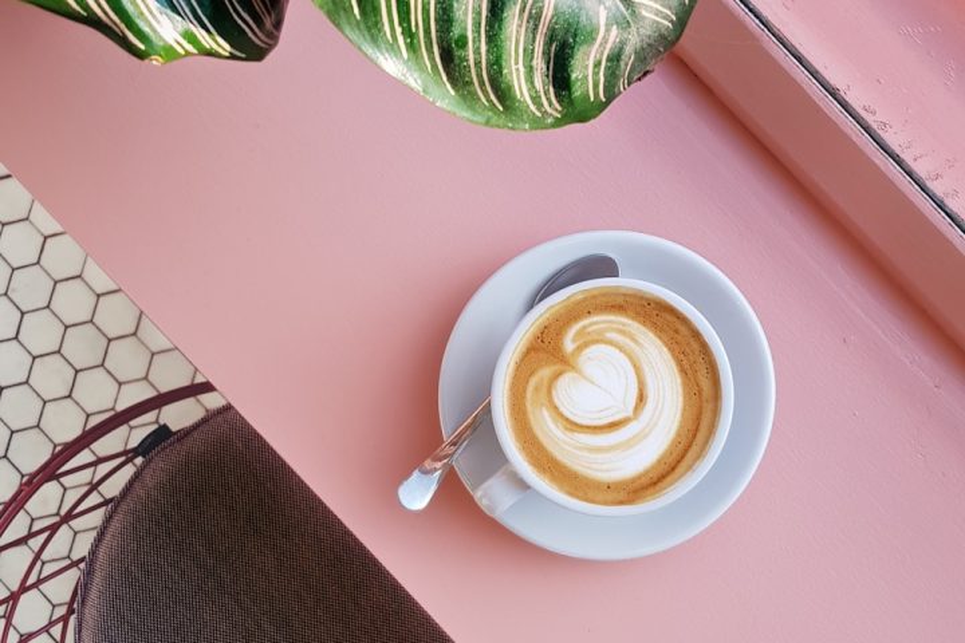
(1) I want to know how far the white coffee cup at pixel column 532, row 481 is from the camera. (in cm)
Solution: 63.0 cm.
(2) Estimate how far from the lens the teaspoon at pixel column 460, row 437 is. (in cm)
Solution: 65.9 cm.
(3) Kindly provide the distance between the white coffee cup at pixel column 532, row 481 and the white saucer at pixel column 501, row 323. (in cm)
Solution: 8.4 cm.
(4) distance from camera to the cup of coffee at pixel column 607, row 399, in cm?
Solution: 63.7 cm.
(5) Where along the depth axis is the white saucer at pixel column 501, row 323, counting from the camera, in cm?
Solution: 68.0 cm.
(6) How far does the surface at column 603, row 449 lie from the point of view of this shot, in cm?
Solution: 63.5 cm.
(7) Say the depth of the surface at column 564, row 193. (in cm)
Solution: 69.9 cm.
(8) Kindly provide the distance between the cup of coffee at pixel column 607, row 399 and the surface at column 603, row 449. (in cm)
Solution: 2.1 cm.
